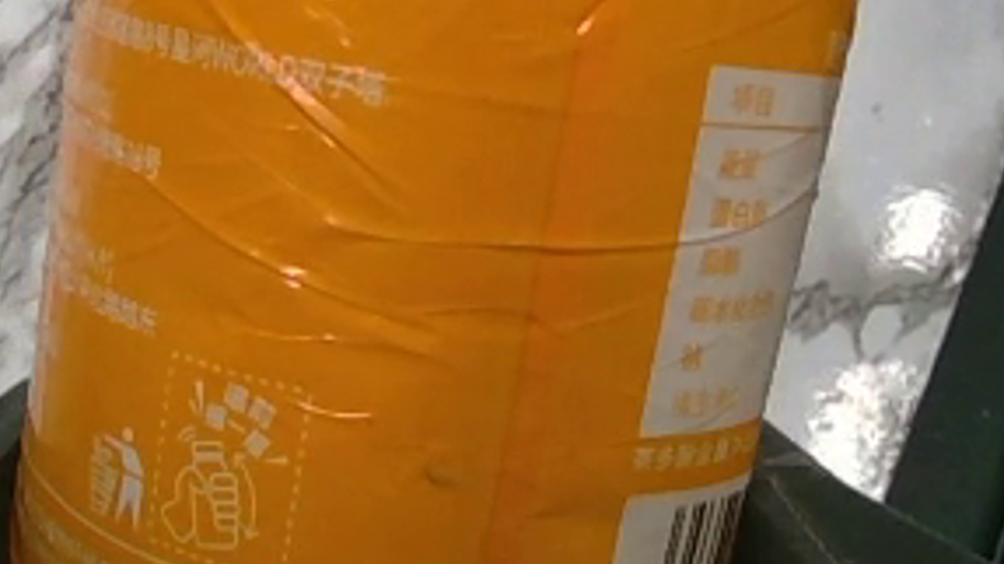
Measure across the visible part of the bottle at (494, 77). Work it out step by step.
Actual span ≈ 5.7 cm
Edge pixels: (73, 17), (828, 125)
Span in pixels = sqrt((828 - 73)^2 + (125 - 17)^2) = 763 px
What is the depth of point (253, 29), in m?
0.090
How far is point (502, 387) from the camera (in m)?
0.092
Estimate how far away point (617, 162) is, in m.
0.091
